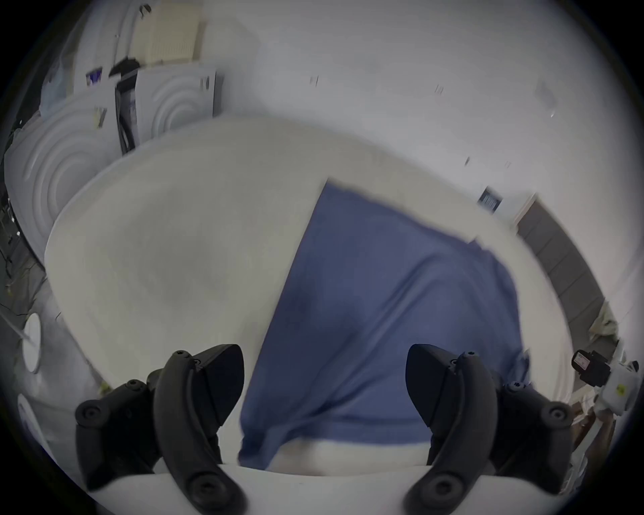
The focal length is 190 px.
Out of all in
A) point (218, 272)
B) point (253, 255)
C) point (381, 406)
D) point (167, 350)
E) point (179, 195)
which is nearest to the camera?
point (167, 350)

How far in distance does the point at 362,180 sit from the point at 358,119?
0.667 meters

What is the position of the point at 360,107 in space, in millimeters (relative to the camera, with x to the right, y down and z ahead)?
(206, -816, 811)

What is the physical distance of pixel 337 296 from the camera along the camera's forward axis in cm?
25.9

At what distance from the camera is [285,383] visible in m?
0.174

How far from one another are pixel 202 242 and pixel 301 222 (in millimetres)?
170

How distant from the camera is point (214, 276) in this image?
22.7cm

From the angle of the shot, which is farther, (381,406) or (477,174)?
(477,174)

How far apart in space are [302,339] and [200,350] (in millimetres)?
120

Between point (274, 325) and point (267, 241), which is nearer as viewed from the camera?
point (274, 325)

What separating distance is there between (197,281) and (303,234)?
17.9 cm

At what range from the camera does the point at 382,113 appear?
80.6 centimetres

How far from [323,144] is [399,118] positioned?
1.787 ft

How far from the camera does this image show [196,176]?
0.347 m

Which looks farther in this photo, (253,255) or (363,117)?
(363,117)

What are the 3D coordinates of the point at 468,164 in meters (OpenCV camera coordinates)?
(0.876, -0.561, 0.836)

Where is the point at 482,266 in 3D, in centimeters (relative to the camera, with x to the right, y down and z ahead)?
(46.2, 2.4, 42.4)

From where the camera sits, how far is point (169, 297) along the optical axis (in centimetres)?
18.9

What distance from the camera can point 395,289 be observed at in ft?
0.956

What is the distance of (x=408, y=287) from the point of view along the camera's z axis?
0.991ft

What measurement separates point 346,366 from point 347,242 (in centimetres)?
20.1

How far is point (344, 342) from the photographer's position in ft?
0.720

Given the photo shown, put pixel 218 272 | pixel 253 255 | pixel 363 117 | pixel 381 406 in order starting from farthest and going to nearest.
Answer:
pixel 363 117 → pixel 253 255 → pixel 218 272 → pixel 381 406
